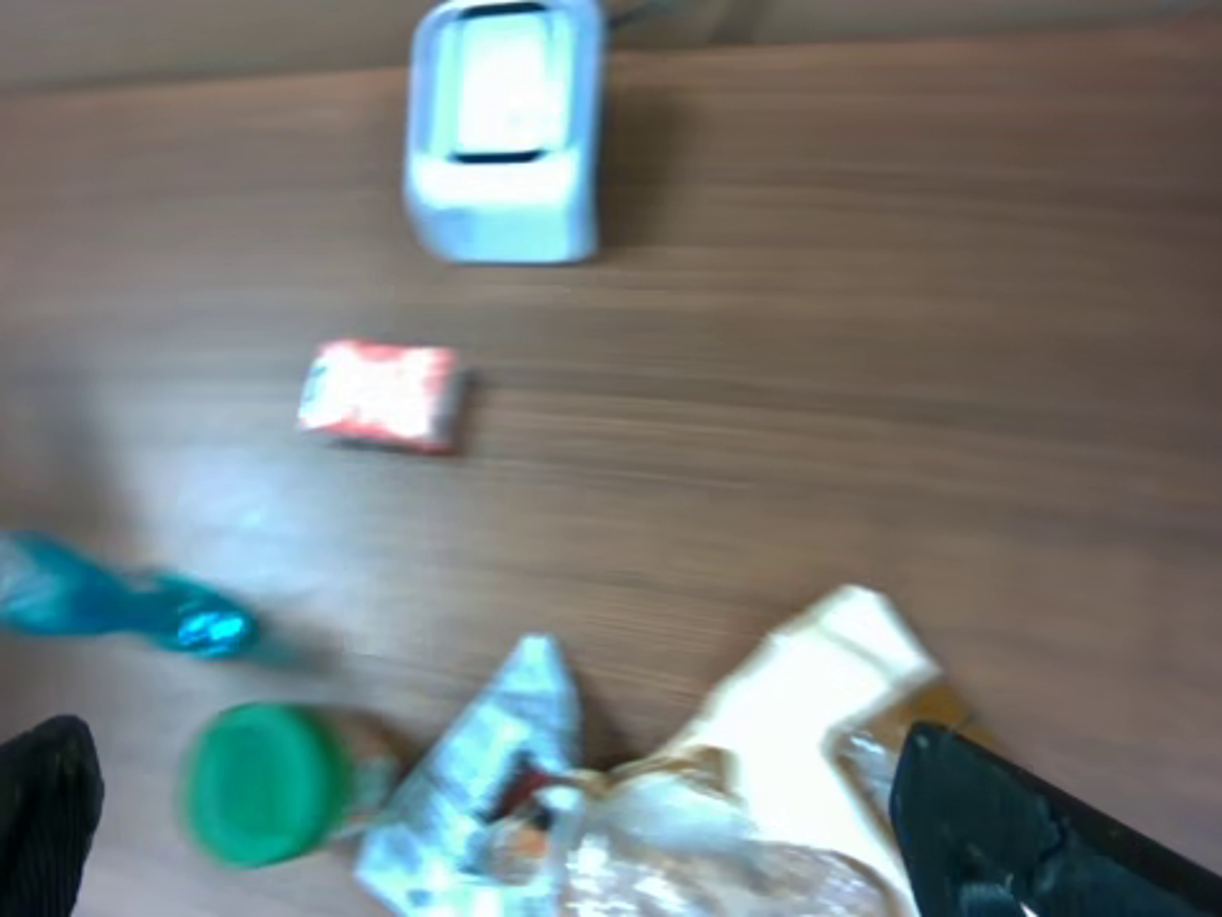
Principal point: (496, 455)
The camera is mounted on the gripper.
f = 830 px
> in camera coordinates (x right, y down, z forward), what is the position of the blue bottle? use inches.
-7.5, 1.9, 12.6
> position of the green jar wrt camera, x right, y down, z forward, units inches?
-3.3, 5.0, 13.3
